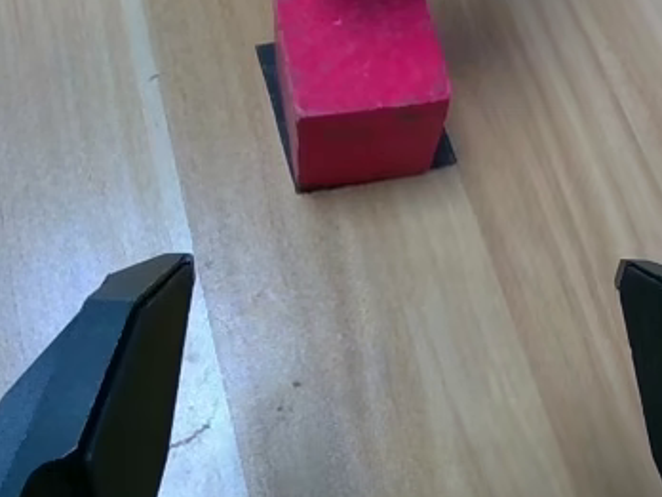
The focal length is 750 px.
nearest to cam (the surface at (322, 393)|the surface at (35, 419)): the surface at (35, 419)
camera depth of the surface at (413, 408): 19.4 centimetres
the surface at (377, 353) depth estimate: 20.0 centimetres
